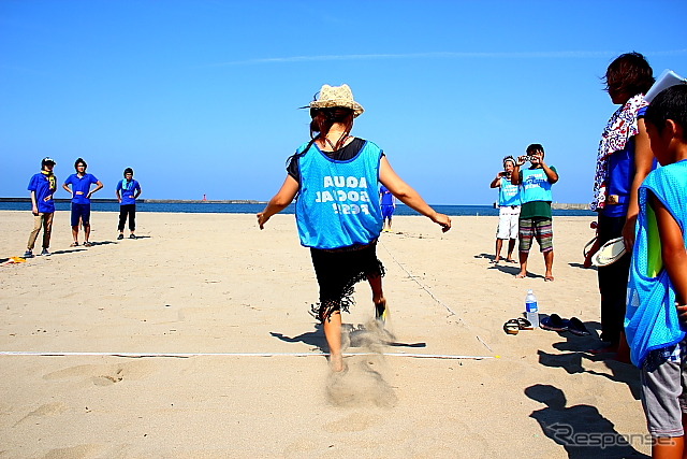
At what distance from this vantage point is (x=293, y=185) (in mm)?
3541

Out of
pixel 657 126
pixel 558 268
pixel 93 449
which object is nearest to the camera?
pixel 657 126

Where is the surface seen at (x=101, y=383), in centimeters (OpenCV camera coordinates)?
(-151, 96, 342)

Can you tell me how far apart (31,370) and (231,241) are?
1043cm

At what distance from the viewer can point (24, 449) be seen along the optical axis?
2.58 metres

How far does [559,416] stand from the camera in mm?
2979

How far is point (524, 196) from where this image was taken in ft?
26.5

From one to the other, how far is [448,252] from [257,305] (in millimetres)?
6929

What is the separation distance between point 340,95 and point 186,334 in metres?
2.43

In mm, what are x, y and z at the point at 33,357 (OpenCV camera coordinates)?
(-2194, 905, 3889)

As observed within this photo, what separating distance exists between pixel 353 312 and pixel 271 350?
1680 millimetres

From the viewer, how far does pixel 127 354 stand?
3918 mm

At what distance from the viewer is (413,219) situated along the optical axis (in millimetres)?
29594

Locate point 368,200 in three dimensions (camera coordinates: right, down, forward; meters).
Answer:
(0.16, -0.18, 3.42)

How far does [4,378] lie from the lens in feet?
11.4

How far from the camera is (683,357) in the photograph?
2.00 metres

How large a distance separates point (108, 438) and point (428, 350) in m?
2.34

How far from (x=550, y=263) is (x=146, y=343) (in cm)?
590

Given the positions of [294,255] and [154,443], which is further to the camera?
[294,255]

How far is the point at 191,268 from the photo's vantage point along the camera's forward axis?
8.77 m

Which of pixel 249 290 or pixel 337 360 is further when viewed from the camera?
pixel 249 290

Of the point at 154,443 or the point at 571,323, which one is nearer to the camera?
the point at 154,443

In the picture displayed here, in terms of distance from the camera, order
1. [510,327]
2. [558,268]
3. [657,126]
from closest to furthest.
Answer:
1. [657,126]
2. [510,327]
3. [558,268]
